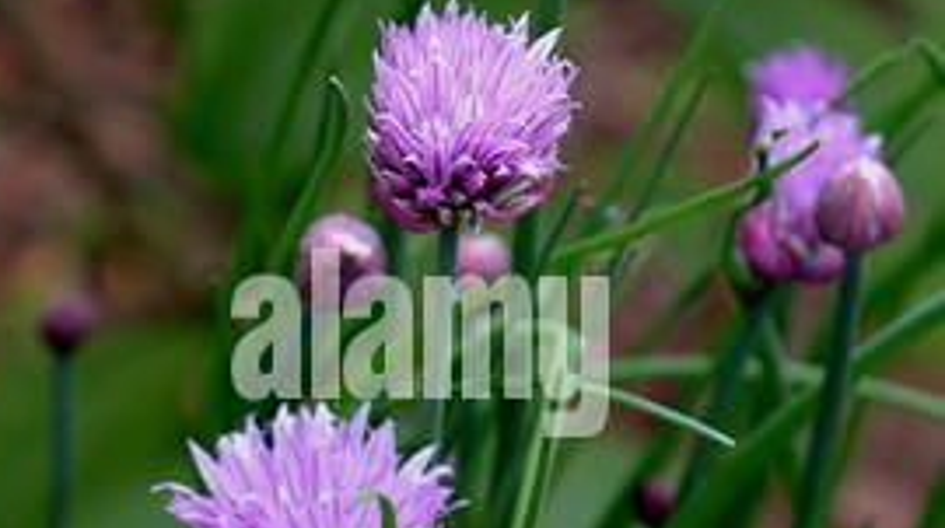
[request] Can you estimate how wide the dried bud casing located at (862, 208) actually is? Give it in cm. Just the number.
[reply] 1.2
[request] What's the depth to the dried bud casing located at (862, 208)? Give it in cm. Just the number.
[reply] 45.8
